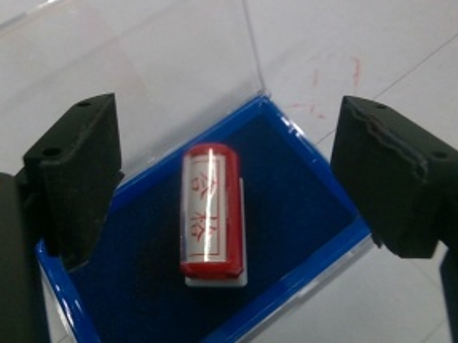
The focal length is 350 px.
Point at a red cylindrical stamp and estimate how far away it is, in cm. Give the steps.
Position in the image: (213, 211)
Endpoints: (213, 144), (213, 284)
Apparent size = 284 − 144 = 140 px
Actual size ≈ 5.3 cm
Depth = focal length × actual size / apparent size = 350 × 5.3 / 140 = 13.2 cm
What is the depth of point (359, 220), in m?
0.148
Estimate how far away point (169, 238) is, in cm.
15.5
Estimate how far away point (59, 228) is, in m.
0.078
